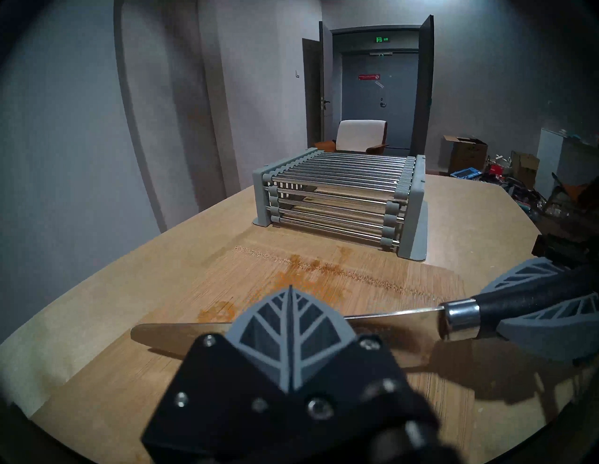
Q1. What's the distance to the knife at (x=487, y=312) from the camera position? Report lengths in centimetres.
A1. 9.3 centimetres

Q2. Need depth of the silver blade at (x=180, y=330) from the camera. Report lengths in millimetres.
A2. 147 millimetres

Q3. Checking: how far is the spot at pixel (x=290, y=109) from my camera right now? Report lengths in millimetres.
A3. 2832 millimetres

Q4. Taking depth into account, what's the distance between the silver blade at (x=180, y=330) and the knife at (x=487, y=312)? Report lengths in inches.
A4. 7.0 inches

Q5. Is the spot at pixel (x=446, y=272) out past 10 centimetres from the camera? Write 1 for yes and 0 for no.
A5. 1

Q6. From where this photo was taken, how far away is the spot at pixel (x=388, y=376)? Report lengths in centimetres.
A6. 5.8 centimetres

